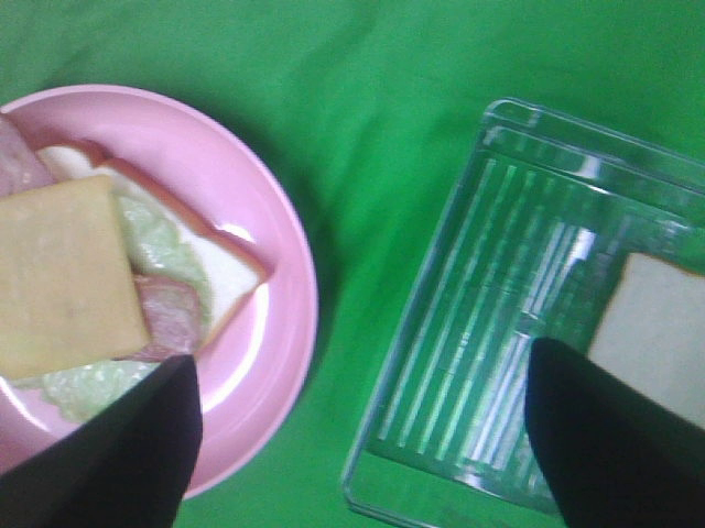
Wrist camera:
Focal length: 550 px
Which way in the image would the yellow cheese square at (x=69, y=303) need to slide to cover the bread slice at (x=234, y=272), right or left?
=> right
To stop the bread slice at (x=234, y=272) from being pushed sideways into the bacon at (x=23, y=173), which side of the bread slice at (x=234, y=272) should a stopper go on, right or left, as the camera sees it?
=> left
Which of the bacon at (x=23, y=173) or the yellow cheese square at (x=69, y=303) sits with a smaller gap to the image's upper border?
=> the bacon
